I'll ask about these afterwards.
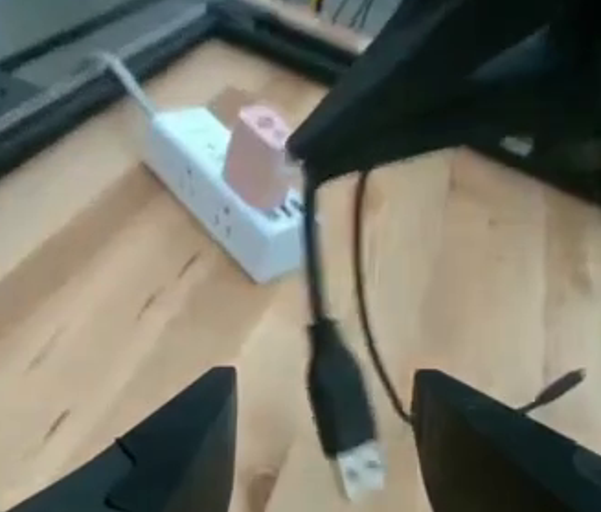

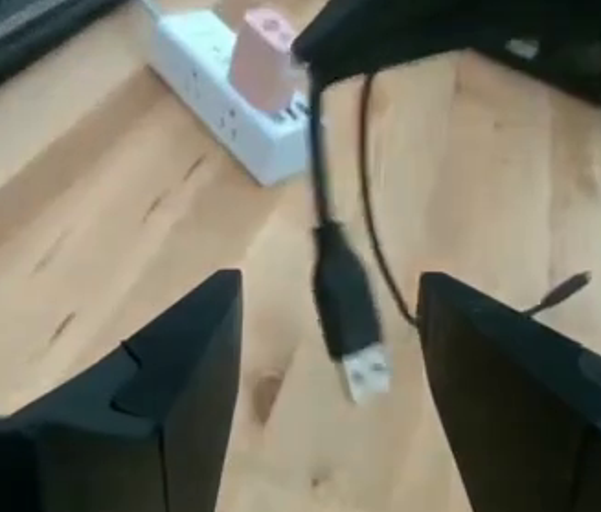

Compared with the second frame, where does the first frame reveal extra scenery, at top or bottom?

top

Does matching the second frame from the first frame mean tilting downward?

yes

